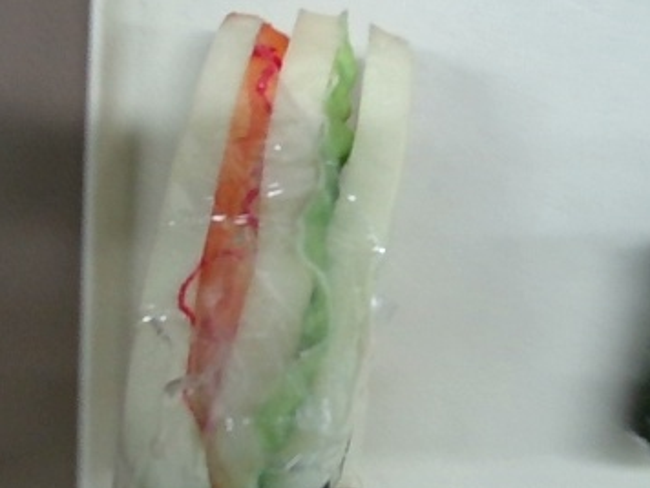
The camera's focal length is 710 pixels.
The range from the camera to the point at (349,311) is 12.5 centimeters.
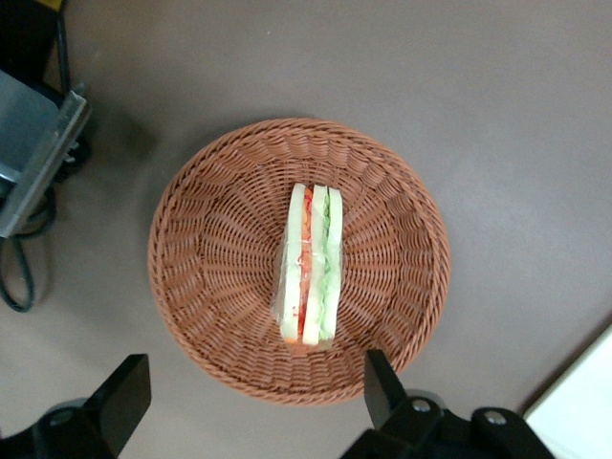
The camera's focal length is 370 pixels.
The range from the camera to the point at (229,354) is 40.9 centimeters.
